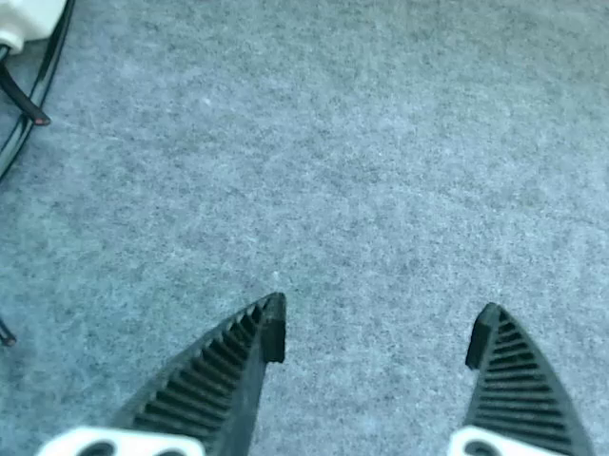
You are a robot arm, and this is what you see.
Pixel 324,209 appears at a camera distance of 18 centimetres.
From the viewpoint of this photo, pixel 557,61 is 25 centimetres away.
The straight-line distance between pixel 351,178 and pixel 324,209 is 2 centimetres.
Looking through the camera, pixel 351,178 is about 19 centimetres away.
